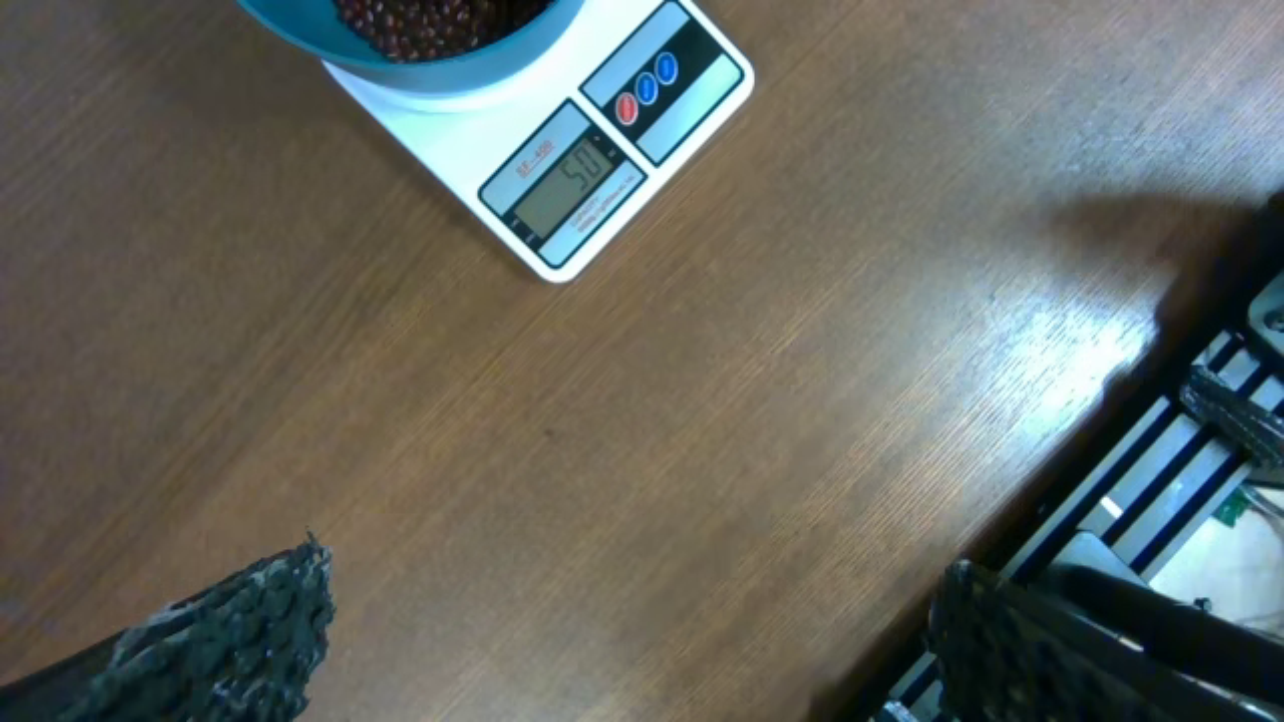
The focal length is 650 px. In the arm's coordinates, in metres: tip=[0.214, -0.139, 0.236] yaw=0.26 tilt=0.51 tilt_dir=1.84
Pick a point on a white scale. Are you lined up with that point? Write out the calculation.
White scale: at (554, 159)
Spot straight below the gripper: (641, 451)
Offset right in the image ≈ -0.046 m
Offset up in the image ≈ 0.147 m
Image right, in the arm's axes = (cos(yaw), sin(yaw)) = (cos(0.26), sin(0.26)) = (0.966, 0.257)
Image up, in the arm's axes = (-sin(yaw), cos(yaw)) = (-0.257, 0.966)
Move = offset right × image right + offset up × image up = -0.046 × (0.966, 0.257) + 0.147 × (-0.257, 0.966) = (-0.082, 0.130) m
New position = tip + move = (0.214, -0.139) + (-0.082, 0.130) = (0.132, -0.009) m
Length of the move = √((-0.082)² + 0.130²) = 0.154 m
Lined up (within 0.02 m)? 0.154 ≥ 0.02, so no
